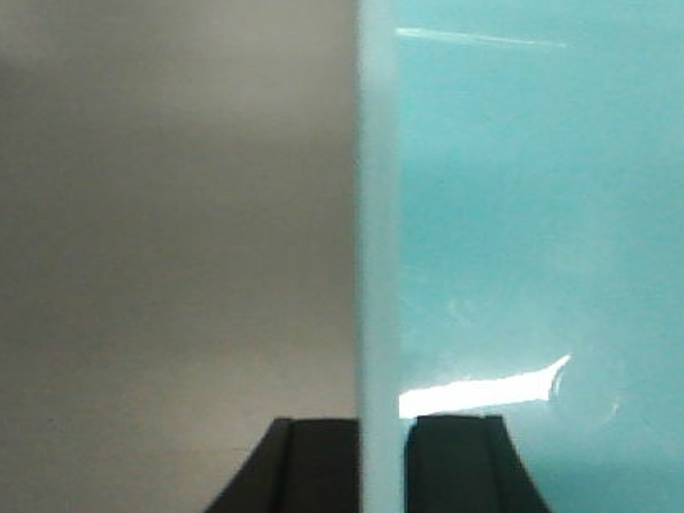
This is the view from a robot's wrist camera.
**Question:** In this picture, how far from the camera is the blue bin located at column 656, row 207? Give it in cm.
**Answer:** 19 cm

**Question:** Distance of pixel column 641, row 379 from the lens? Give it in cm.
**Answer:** 19 cm

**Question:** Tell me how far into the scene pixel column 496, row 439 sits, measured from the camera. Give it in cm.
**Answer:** 10 cm

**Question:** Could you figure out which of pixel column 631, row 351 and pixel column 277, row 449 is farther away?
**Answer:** pixel column 631, row 351

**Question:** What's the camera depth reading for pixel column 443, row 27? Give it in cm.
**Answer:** 20 cm

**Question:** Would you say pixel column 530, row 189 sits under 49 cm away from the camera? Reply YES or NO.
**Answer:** YES

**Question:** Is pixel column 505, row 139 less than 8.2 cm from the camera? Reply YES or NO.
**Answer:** NO

